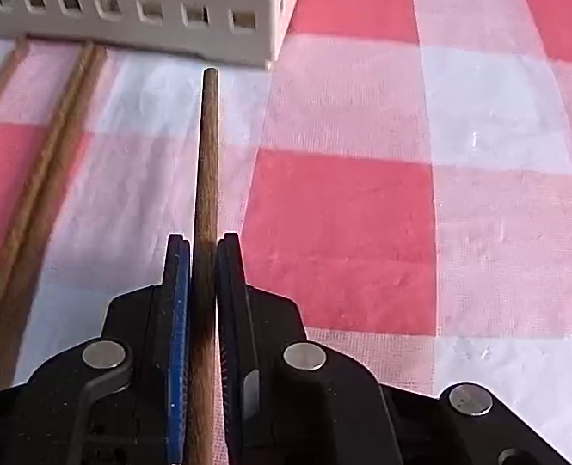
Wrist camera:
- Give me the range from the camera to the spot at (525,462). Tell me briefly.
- Close to 6cm.
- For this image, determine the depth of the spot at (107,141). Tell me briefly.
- That's 17cm.
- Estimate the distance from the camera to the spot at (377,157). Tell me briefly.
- 17cm from the camera.
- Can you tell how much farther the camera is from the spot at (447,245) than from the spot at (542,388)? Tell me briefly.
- That's about 2cm.
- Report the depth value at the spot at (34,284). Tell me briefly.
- It's about 14cm away.
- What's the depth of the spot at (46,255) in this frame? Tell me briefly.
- It's 15cm away.
